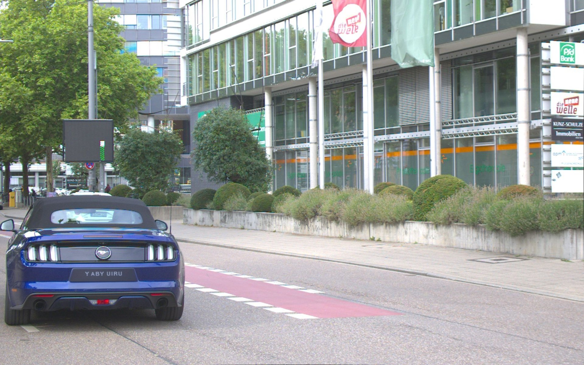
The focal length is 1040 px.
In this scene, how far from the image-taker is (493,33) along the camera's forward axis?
35992 mm

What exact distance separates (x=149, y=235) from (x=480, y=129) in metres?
30.3

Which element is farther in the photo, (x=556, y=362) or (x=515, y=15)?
(x=515, y=15)

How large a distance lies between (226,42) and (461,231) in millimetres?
39393

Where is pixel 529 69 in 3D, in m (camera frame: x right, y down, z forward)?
(7.94, -3.61, 34.61)

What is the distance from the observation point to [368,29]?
2950 cm

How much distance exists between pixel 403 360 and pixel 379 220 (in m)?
17.1

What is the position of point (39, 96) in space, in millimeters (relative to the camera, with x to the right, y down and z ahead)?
(-19048, -6195, 79105)

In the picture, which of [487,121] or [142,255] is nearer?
[142,255]

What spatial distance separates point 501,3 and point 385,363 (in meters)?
31.1

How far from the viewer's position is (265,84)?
55327mm

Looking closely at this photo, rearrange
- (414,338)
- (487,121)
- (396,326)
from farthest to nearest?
(487,121), (396,326), (414,338)

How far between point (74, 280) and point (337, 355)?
2.61 meters

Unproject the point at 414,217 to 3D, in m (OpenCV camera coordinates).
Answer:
(2.98, 0.92, 25.08)

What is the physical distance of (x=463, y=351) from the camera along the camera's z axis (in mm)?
9714

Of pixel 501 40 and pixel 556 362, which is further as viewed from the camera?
pixel 501 40

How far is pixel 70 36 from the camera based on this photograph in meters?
79.7

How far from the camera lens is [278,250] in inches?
1041

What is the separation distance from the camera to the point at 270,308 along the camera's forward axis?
43.6 ft

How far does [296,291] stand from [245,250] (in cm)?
1162

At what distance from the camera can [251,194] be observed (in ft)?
123

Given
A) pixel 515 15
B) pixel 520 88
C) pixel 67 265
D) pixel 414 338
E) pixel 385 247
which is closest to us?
pixel 67 265

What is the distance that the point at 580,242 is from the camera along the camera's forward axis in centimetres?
1929
